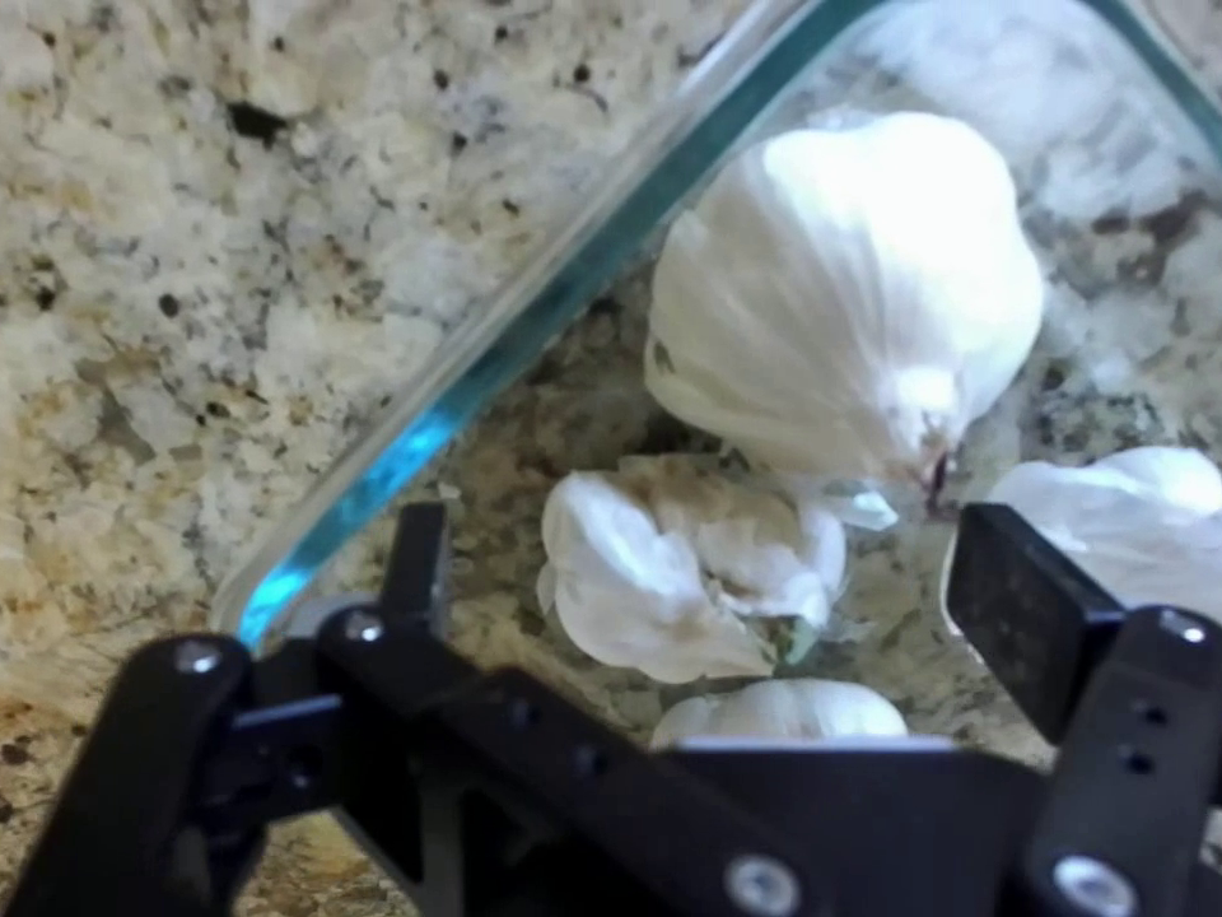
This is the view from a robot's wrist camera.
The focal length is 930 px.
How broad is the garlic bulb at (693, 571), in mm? 53
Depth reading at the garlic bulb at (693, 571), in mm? 162
